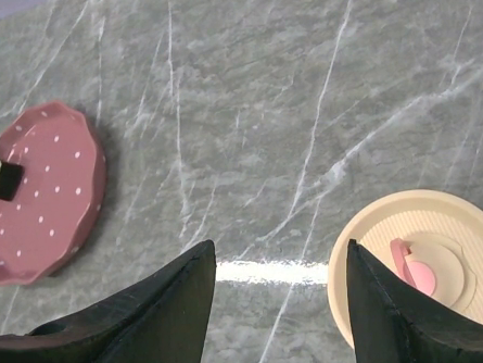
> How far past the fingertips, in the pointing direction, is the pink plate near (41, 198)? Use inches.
8.0 inches
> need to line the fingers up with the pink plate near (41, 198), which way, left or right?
left
